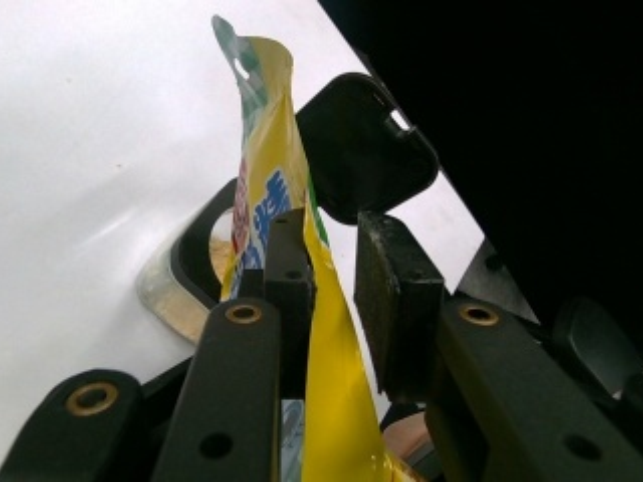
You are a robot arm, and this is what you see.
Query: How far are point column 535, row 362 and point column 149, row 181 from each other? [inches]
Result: 10.9
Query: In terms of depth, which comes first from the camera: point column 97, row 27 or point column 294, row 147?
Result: point column 294, row 147
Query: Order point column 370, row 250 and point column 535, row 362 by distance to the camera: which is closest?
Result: point column 535, row 362
